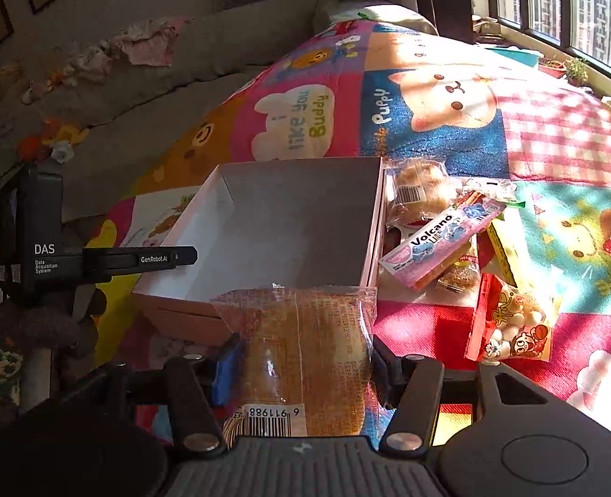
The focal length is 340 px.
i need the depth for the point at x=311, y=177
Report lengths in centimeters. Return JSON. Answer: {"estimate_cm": 37.0}
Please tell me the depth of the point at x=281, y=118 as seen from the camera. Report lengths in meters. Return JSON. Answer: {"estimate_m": 0.492}
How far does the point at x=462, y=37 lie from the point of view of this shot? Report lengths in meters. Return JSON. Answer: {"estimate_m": 1.120}
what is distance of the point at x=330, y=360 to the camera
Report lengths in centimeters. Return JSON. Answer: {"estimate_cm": 11.1}
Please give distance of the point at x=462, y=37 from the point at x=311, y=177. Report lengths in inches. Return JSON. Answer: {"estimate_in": 50.0}
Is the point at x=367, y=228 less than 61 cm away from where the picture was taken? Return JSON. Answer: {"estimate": true}
